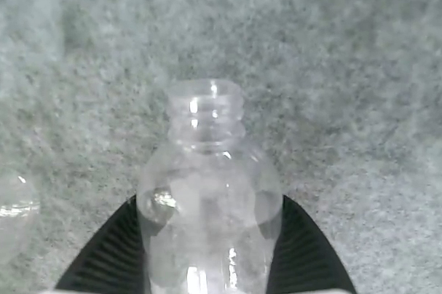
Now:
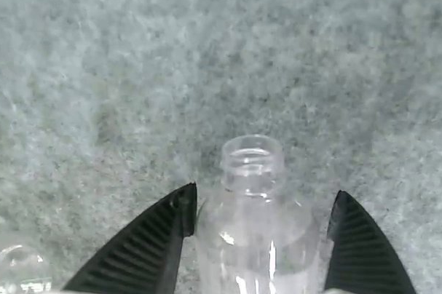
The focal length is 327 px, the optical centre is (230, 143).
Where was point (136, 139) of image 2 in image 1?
[107, 43]
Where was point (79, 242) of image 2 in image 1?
[64, 167]
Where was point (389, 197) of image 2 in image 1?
[400, 104]
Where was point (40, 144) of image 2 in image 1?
[10, 54]
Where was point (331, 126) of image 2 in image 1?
[327, 14]
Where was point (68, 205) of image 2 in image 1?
[48, 125]
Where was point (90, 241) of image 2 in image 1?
[75, 166]
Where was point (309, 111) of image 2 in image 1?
out of view
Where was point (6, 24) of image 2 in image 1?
out of view
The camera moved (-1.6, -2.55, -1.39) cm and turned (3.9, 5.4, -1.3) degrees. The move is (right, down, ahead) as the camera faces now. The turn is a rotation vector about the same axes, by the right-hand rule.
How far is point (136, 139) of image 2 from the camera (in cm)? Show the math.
In image 1: (107, 43)
Lens distortion: small
With the camera's turn undone = (107, 43) rotated by (-3.9, -5.4, 1.3) degrees = (75, 60)
Shift in y = 60 - 139 = -79 px
Pixels from centre = 60 - 143 = -83 px
Depth = (focal length * move down - pixels from centre * move ahead) / shift = (327 * (-2.55) - (-83) * (-1.39)) / (-79) = (-833.85 - 115.37) / (-79) = -949.22 / (-79) = 12.0 cm
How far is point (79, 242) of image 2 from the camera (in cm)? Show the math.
In image 1: (64, 167)
Lens distortion: small
With the camera's turn undone = (64, 167) rotated by (-3.9, -5.4, 1.3) degrees = (21, 187)
Shift in x = 21 - 79 = -58 px
Pixels from centre = 21 - 230 = -209 px
Depth = (focal length * move right - pixels from centre * move ahead) / shift = (327 * (-1.6) - (-209) * (-1.39)) / (-58) = (-523.2 - 290.51) / (-58) = -813.71 / (-58) = 14.0 cm
